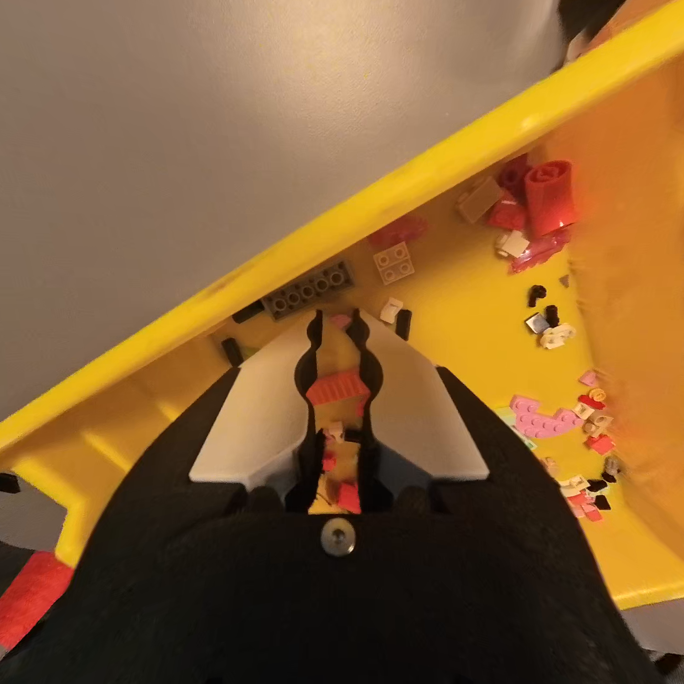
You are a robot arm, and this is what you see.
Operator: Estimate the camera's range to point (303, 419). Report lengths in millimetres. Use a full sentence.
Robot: The camera is separated from point (303, 419) by 77 millimetres.
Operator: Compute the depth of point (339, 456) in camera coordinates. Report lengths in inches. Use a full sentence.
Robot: The estimated depth of point (339, 456) from the camera is 7.8 inches.
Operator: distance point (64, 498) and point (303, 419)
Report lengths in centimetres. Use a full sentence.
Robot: The vector from point (64, 498) to point (303, 419) has a length of 7.5 centimetres.
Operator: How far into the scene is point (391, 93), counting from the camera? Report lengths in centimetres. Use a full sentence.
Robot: Point (391, 93) is at a depth of 11.6 centimetres.
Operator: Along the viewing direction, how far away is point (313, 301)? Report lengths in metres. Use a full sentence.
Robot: Seen from the camera, point (313, 301) lies at a depth of 0.148 metres.
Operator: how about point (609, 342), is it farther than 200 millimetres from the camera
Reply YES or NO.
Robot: NO
